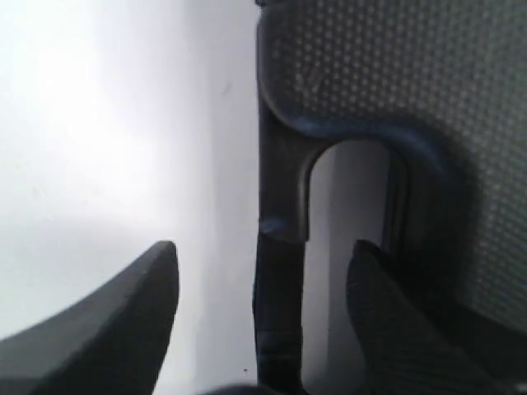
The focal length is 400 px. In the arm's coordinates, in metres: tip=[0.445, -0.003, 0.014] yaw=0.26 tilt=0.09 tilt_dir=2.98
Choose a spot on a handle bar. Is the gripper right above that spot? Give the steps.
Handle bar: at (280, 206)
Where the gripper would land: (267, 287)
Offset right in the picture ≈ 0.004 m
Offset up in the picture ≈ 0.027 m
Picture right, in the arm's axes = (cos(yaw), sin(yaw)) = (cos(0.26), sin(0.26)) = (0.966, 0.257)
Picture up, in the arm's axes = (-sin(yaw), cos(yaw)) = (-0.257, 0.966)
Move = offset right * picture right + offset up * picture up = 0.004 * (0.966, 0.257) + 0.027 * (-0.257, 0.966) = (-0.003, 0.027) m
Target = tip + move = (0.445, -0.003) + (-0.003, 0.027) = (0.442, 0.024) m
Distance to move = sqrt((-0.003)^2 + 0.027^2) = 0.027 m
Lined up (within 0.02 m)? 0.027 >= 0.02, so no
